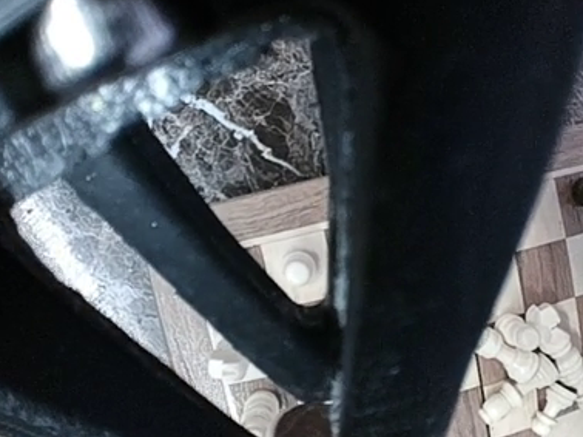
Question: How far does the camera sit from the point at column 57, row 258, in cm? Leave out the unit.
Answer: 26.7

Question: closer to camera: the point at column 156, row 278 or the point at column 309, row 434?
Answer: point at column 309, row 434

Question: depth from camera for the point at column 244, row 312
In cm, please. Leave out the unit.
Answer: 8.3

